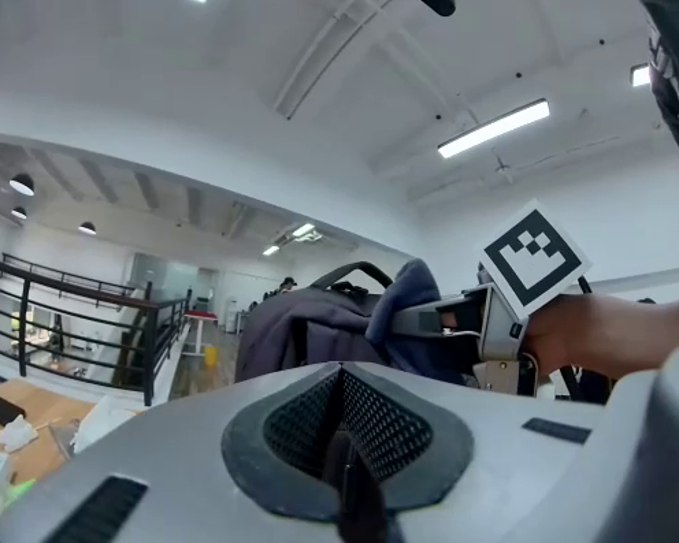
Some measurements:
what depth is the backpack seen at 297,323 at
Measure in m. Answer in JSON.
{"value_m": 0.18}
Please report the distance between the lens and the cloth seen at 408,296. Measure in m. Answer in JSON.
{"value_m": 0.20}
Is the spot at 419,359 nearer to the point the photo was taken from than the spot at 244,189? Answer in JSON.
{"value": true}
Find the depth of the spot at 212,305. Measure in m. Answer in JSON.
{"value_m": 4.66}
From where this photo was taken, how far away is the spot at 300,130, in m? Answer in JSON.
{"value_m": 2.31}
